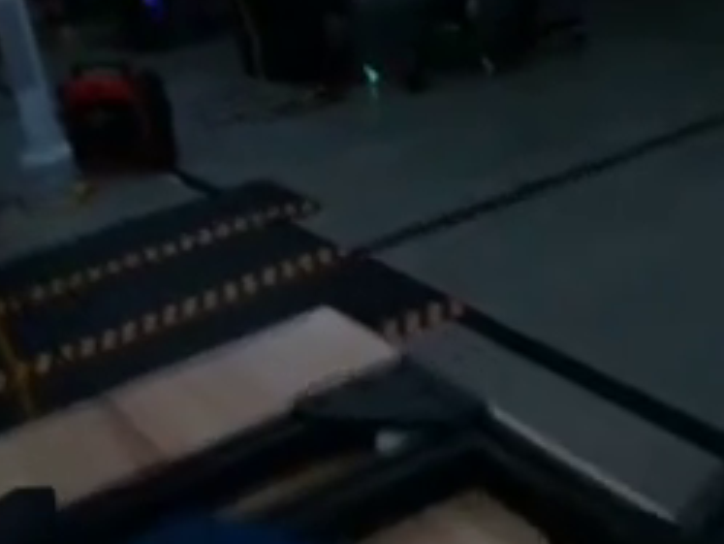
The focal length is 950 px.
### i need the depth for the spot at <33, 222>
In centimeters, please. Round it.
I'd estimate 345 cm.

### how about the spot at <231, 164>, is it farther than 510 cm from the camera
No

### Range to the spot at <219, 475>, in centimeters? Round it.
Roughly 38 cm.

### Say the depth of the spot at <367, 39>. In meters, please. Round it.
Around 4.55 m.

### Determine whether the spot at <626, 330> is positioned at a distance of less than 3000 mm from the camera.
Yes

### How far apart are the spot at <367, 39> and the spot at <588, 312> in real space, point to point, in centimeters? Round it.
Estimated: 261 cm.

